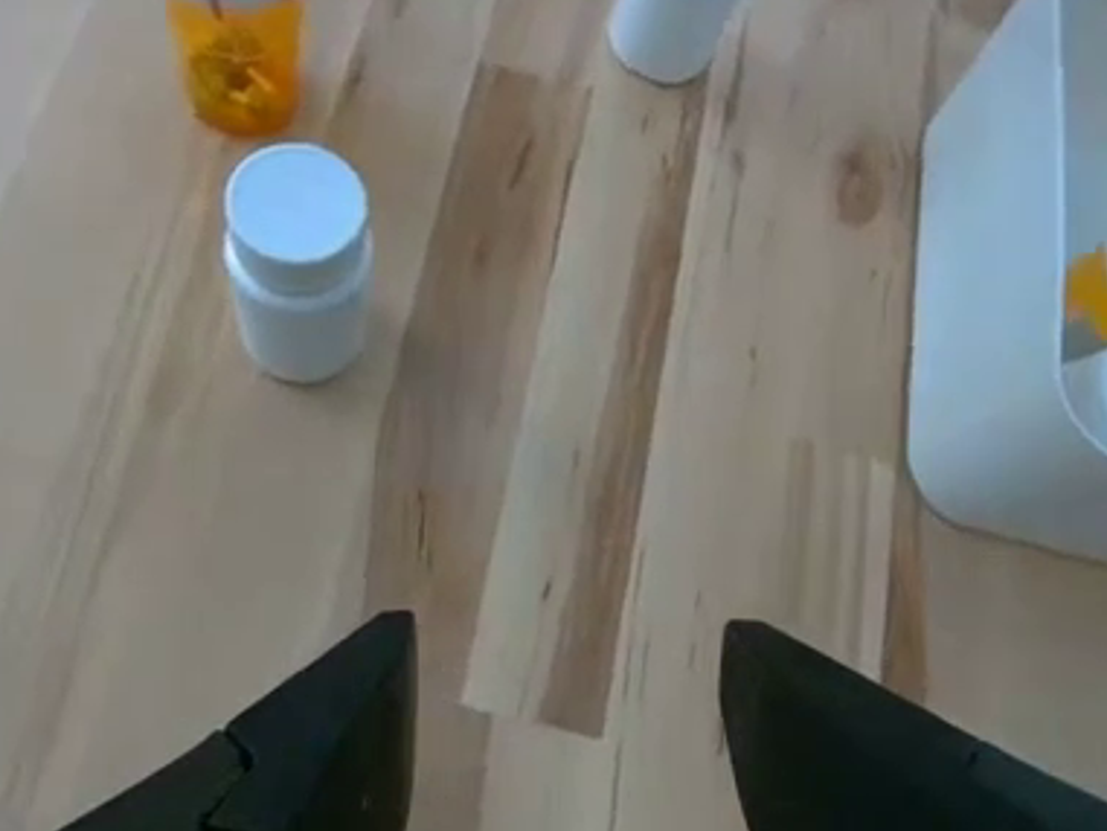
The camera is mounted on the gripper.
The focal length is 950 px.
Which half of the photo, right or left, would you crop off to keep the small white bottle at (300, 248)? Answer: Right.
Does the left side of the frame lie nearer to the small white bottle at (300, 248) than the right side does? Answer: Yes.
